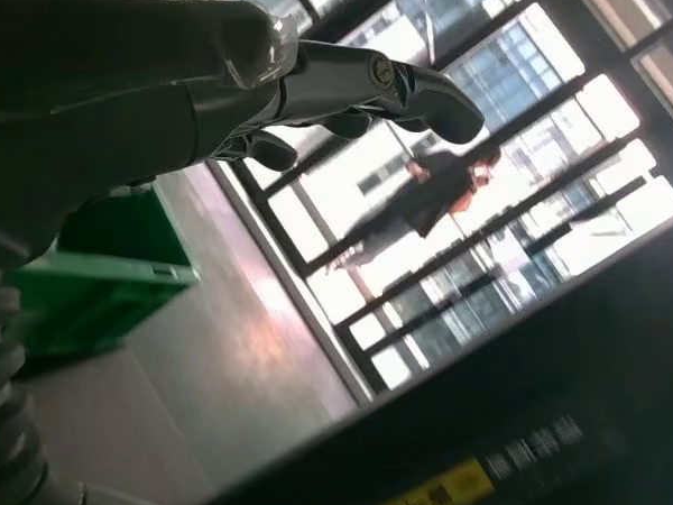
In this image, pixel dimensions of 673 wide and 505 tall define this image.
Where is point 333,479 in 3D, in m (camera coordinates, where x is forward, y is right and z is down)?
(0.347, -0.002, 0.164)

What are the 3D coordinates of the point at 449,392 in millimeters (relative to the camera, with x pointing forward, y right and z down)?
(323, 76, 94)

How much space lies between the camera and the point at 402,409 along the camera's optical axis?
33.3 cm

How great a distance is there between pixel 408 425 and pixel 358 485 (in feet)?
0.191

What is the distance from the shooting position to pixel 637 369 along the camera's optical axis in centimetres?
28.8

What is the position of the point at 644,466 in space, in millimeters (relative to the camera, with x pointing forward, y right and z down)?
(286, 189, 132)

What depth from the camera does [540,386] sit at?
1.000 feet

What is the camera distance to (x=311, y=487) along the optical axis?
13.85 inches

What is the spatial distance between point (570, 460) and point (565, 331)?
8.2 cm

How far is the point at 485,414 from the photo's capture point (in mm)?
315

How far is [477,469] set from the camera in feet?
1.036

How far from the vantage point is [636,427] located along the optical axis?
0.945 feet

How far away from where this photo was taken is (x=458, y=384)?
1.053 feet

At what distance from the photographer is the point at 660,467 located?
11.18 inches
